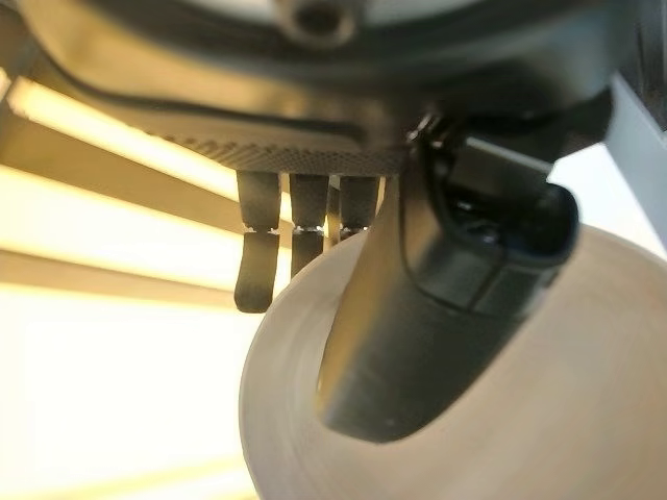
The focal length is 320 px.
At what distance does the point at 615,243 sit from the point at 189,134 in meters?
0.12

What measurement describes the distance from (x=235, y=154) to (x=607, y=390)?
0.535 feet

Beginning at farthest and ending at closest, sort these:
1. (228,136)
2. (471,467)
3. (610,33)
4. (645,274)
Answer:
(471,467) > (645,274) > (228,136) > (610,33)

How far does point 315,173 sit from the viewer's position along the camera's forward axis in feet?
0.29

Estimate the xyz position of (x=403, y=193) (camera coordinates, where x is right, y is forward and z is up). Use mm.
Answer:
(11, 60, 14)

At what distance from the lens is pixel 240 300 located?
0.470 ft

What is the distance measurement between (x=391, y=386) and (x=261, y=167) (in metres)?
0.06

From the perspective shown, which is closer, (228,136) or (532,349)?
(228,136)

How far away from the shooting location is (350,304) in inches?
3.20

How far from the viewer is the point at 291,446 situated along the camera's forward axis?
133 mm

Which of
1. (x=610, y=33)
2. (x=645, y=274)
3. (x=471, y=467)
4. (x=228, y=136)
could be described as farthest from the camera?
(x=471, y=467)

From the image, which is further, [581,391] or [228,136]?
[581,391]

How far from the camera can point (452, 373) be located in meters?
0.07

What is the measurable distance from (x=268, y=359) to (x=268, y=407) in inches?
0.80

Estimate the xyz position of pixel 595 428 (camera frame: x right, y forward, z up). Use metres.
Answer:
(0.104, 0.132, -0.068)

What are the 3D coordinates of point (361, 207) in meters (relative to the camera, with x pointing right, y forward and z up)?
(0.006, 0.132, 0.024)

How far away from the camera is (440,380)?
0.07m

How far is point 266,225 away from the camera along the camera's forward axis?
5.67 inches

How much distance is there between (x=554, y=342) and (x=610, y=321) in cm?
2.1

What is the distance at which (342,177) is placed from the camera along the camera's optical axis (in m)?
0.12

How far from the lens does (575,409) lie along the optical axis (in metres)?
0.14

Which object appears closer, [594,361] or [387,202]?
[387,202]

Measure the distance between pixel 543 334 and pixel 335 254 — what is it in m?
0.10
